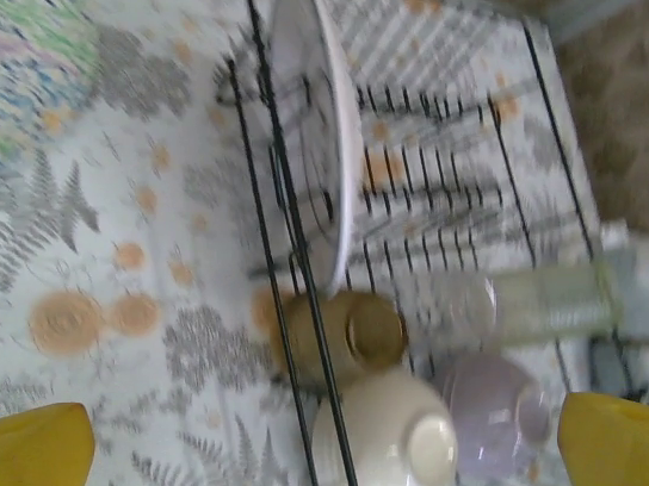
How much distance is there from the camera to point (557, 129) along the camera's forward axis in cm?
72.3

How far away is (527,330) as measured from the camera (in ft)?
1.410

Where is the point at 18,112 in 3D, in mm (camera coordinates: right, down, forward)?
(-186, -79, 277)

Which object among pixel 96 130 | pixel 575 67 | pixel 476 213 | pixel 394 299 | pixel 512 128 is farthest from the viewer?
pixel 575 67

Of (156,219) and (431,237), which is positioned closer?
(156,219)

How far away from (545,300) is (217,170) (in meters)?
0.304

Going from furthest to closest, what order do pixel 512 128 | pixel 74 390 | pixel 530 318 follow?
pixel 512 128 > pixel 530 318 > pixel 74 390

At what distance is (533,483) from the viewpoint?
1.648 ft

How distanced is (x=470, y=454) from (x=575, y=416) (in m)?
0.321

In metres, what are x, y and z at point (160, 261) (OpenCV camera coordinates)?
(-0.115, 0.013, 0.323)

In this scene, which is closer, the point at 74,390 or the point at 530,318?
the point at 74,390

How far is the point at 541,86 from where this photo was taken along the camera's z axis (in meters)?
0.716

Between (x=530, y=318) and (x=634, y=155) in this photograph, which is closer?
(x=530, y=318)

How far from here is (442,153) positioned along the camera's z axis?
0.540m

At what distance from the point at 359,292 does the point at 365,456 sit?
0.359 ft

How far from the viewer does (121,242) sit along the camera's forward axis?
1.018ft

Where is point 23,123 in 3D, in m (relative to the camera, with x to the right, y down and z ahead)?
(-0.182, -0.073, 0.275)

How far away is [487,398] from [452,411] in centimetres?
3.0

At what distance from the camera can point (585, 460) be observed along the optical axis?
86 millimetres

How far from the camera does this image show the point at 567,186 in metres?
0.700

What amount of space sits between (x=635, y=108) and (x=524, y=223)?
0.328 m

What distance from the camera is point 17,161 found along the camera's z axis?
285 mm

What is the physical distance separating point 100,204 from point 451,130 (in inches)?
16.11
